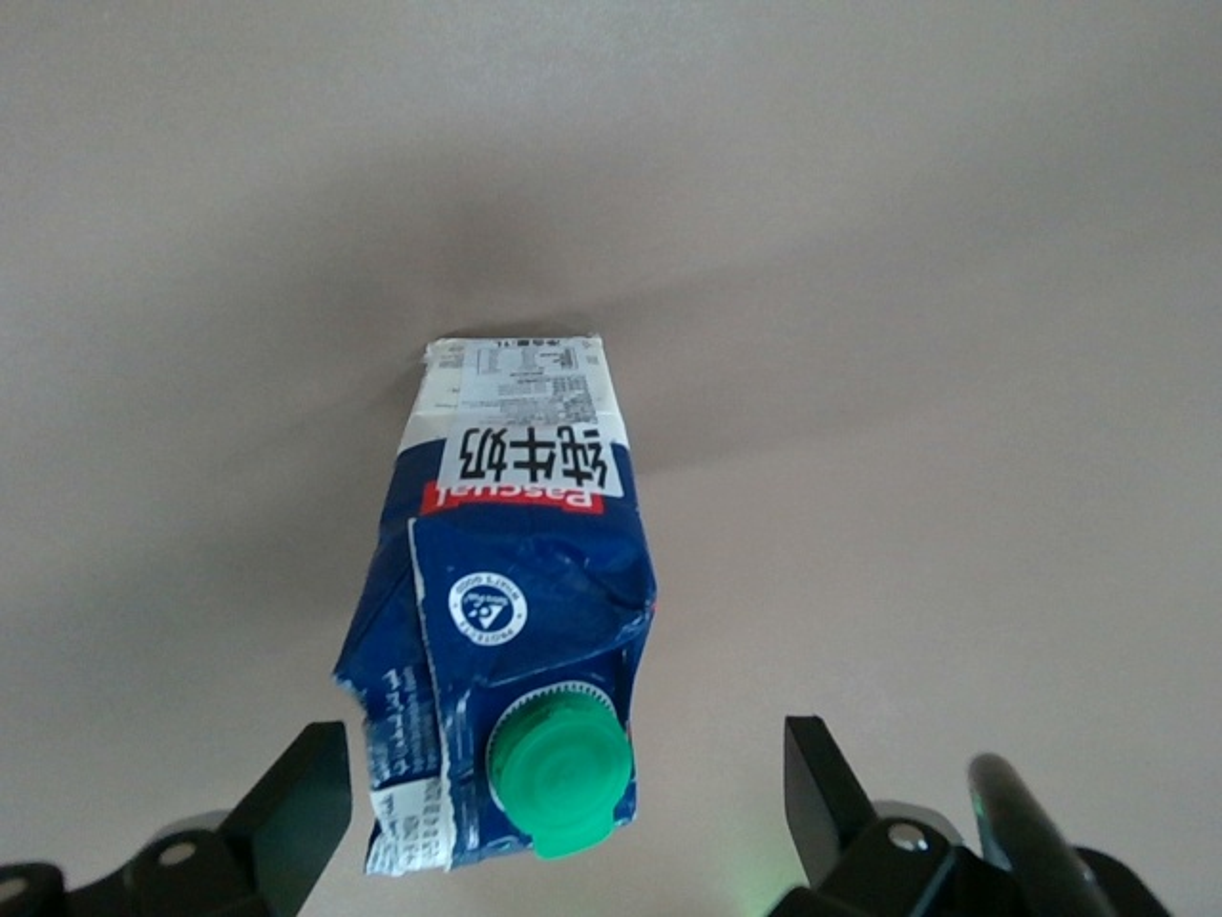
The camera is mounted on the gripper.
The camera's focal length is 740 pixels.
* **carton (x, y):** (510,640)
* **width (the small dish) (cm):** can't see any small dish
